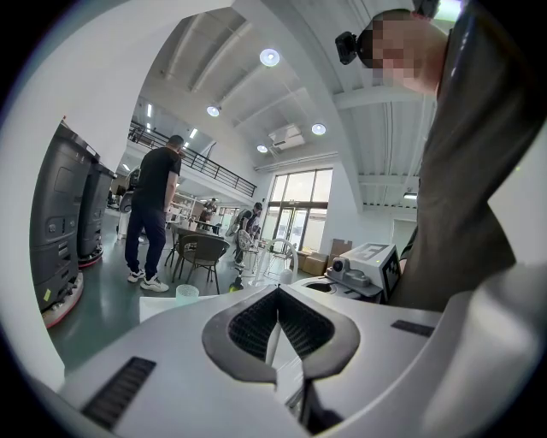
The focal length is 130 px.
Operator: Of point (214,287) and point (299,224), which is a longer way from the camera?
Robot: I'd go with point (299,224).
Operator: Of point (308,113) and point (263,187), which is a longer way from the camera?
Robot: I'd go with point (263,187).
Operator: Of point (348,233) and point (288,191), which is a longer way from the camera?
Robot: I'd go with point (288,191).
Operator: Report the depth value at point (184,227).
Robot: Somewhere near 1.33 metres.
